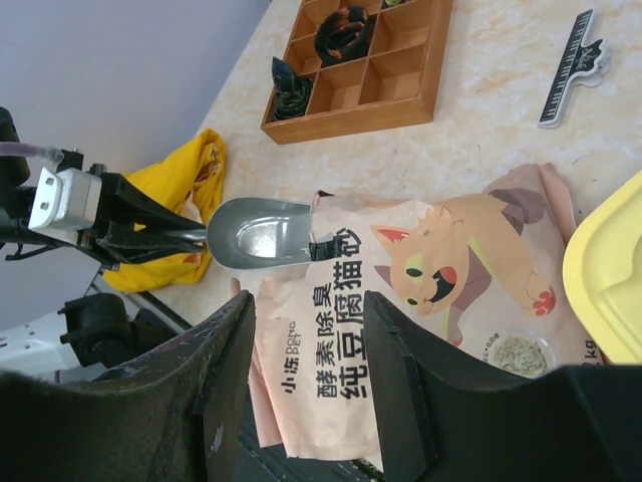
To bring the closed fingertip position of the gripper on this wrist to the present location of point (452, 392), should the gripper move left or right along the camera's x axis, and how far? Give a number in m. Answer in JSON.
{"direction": "right", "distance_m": 0.023}

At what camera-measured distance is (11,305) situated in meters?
0.71

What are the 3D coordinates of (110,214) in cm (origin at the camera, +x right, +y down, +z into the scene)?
(-19.9, -2.8, 37.1)

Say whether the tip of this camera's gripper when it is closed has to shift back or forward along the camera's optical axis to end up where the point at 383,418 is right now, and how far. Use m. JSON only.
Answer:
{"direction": "back", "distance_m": 0.042}

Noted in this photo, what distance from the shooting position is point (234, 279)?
1.888 feet

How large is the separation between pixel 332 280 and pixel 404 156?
0.23m

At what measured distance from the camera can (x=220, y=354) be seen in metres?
0.09

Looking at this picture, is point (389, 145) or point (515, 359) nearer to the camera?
point (515, 359)

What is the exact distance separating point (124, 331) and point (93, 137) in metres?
0.42

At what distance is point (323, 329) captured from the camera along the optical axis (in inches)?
14.27

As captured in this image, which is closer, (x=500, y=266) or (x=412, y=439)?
(x=412, y=439)

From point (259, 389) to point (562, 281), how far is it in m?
0.28

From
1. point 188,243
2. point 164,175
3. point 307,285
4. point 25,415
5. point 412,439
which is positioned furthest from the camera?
point 164,175

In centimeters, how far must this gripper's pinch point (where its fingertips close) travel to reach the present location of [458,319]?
21.9

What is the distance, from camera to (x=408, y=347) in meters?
0.09

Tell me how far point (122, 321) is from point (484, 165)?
49.3 centimetres

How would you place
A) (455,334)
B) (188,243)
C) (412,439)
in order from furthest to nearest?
1. (188,243)
2. (455,334)
3. (412,439)

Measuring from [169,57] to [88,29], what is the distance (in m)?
0.15

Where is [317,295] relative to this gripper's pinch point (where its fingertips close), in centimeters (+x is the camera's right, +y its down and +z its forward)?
(0.0, 2.8, 22.2)

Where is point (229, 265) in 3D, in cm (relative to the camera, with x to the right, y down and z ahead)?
(-9.6, 2.2, 41.3)

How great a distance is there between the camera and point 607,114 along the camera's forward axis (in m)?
0.39

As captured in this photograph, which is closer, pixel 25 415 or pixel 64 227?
pixel 25 415

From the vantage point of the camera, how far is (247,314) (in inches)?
4.95

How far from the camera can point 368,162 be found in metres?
0.53

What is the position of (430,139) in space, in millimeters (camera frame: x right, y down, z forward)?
(138, -132, 491)

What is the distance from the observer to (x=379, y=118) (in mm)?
518
